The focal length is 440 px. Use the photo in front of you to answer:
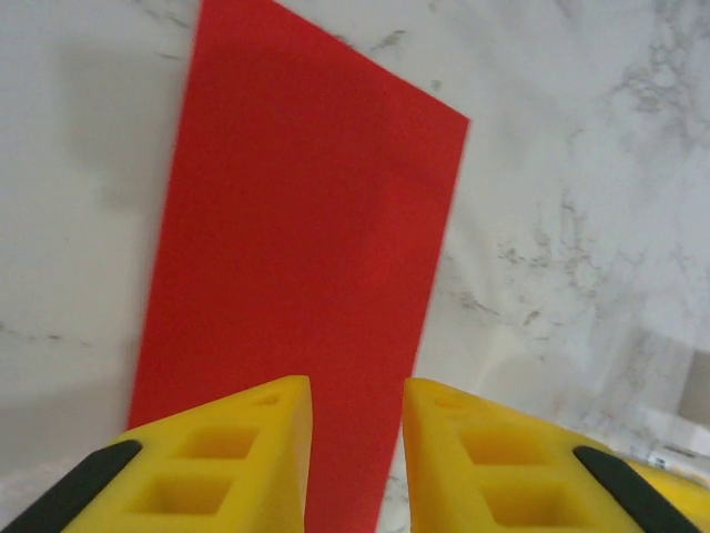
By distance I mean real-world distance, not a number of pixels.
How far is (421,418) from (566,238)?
18.2 centimetres

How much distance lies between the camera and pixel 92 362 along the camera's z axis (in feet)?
0.29

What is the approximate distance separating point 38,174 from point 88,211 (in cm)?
1.0

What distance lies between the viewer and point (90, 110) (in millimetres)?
81

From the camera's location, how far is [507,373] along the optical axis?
209 millimetres

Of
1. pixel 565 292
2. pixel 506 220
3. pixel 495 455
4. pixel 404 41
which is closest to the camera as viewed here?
pixel 495 455

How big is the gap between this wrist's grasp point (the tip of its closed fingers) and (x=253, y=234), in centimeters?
4.7

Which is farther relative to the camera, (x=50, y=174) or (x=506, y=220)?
(x=506, y=220)

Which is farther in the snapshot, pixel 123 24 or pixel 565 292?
pixel 565 292

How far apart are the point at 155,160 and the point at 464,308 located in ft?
0.41

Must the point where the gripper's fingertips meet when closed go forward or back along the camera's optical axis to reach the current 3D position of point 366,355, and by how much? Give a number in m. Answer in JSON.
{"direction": "forward", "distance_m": 0.048}

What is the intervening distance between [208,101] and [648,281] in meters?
0.35

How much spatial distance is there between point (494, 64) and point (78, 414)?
0.16 meters

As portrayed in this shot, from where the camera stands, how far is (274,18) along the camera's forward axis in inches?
3.94

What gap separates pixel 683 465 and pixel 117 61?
55.8 cm

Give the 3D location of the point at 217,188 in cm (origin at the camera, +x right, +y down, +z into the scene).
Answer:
(-3.1, -1.8, 10.0)

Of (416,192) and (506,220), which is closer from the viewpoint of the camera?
(416,192)

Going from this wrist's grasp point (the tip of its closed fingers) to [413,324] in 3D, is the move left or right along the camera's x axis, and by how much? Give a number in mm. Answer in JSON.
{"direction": "right", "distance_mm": 20}

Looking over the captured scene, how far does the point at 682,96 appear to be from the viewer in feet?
0.96

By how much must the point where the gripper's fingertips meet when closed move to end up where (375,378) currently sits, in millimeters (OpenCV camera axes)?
(6, 9, 53)

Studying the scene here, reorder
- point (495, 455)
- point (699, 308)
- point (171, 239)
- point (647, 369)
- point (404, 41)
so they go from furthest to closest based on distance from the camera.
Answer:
point (699, 308) → point (647, 369) → point (404, 41) → point (171, 239) → point (495, 455)

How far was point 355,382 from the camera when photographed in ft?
0.47

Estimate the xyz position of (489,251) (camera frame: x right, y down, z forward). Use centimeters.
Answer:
(5.6, -0.5, 17.7)

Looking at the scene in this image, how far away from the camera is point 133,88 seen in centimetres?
8.5

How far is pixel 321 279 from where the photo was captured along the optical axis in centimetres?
12.4

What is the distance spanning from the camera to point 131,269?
9.1 cm

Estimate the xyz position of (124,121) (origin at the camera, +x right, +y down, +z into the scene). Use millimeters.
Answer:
(-45, -28, 85)
